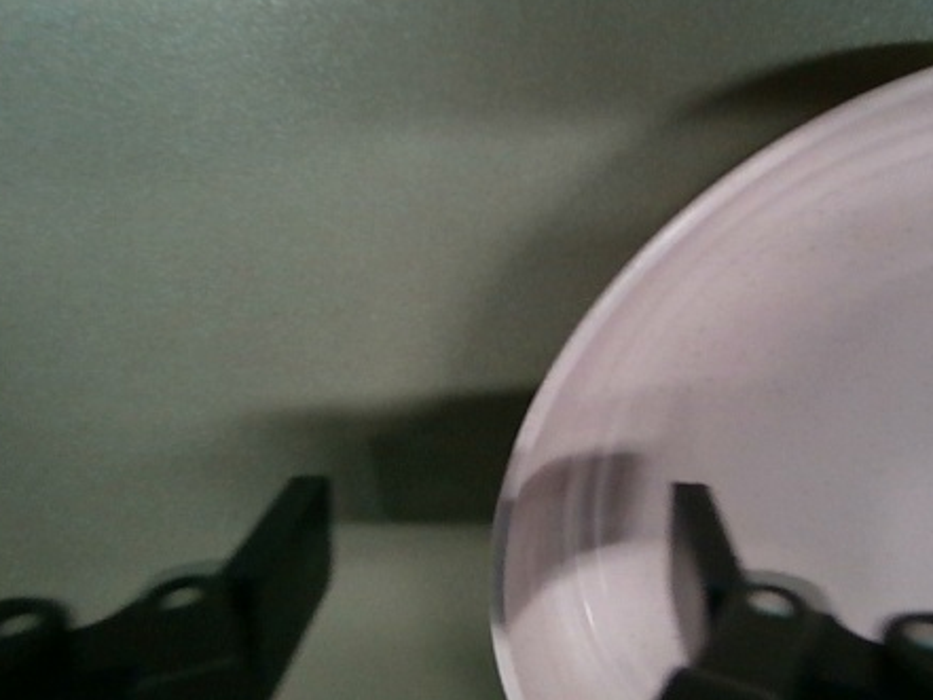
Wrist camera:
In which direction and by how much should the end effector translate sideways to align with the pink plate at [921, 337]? 8.1 centimetres to the right, more or less.
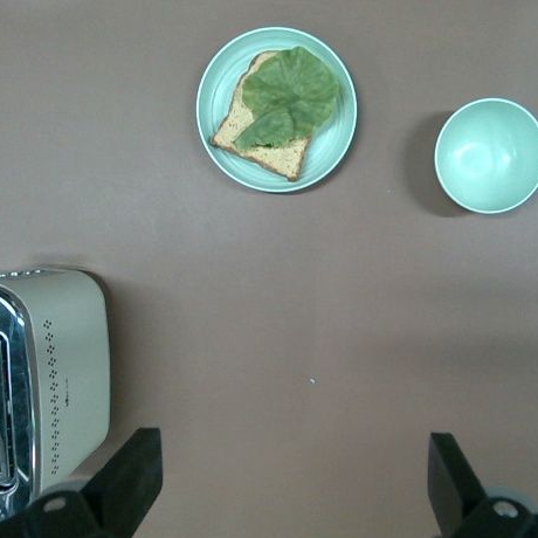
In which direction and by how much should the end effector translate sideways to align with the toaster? 27.6 centimetres to the left, more or less.
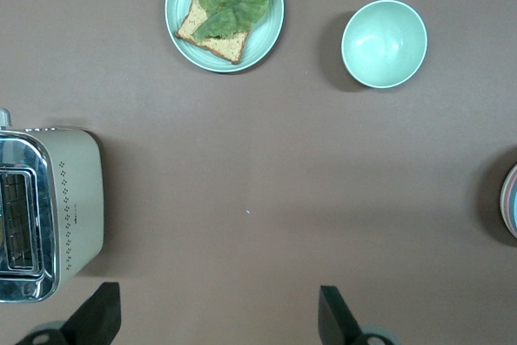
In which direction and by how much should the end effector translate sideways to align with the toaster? 26.2 centimetres to the left, more or less.
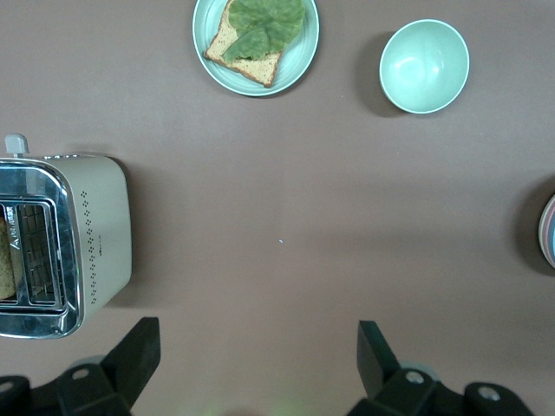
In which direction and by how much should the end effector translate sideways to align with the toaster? 26.5 centimetres to the left, more or less.
